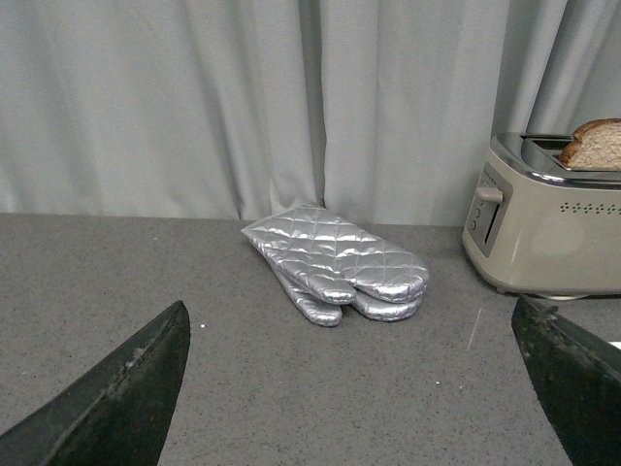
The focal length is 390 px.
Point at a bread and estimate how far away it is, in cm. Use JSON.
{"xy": [594, 149], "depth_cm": 45.1}
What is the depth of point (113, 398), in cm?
6.6
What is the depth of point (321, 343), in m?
0.458
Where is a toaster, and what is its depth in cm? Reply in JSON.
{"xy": [541, 233], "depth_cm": 47.3}
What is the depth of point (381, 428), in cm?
36.7
